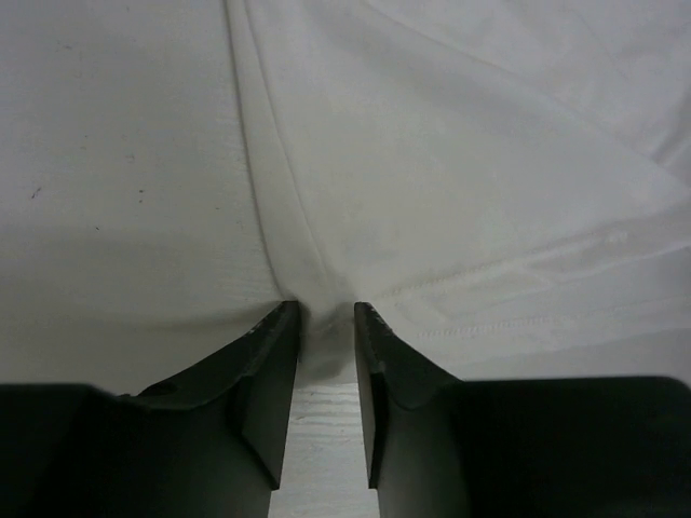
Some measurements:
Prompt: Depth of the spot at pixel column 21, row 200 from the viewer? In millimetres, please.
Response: 127

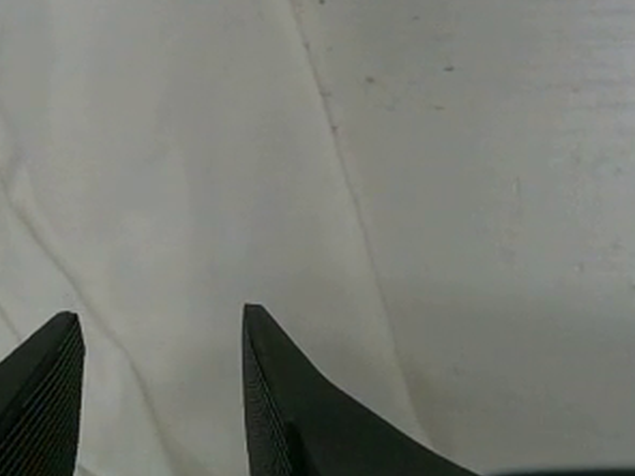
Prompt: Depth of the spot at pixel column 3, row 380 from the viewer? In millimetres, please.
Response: 106

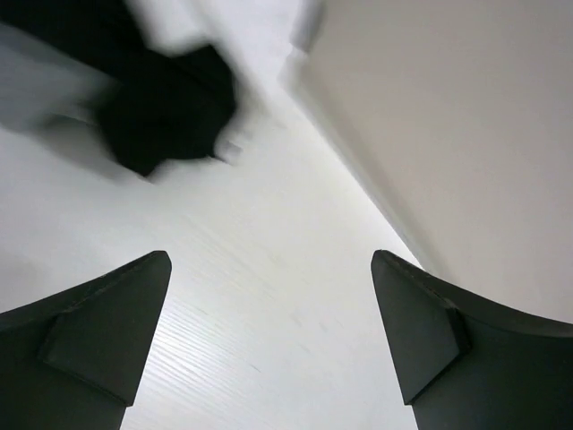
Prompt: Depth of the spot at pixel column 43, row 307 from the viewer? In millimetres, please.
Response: 87

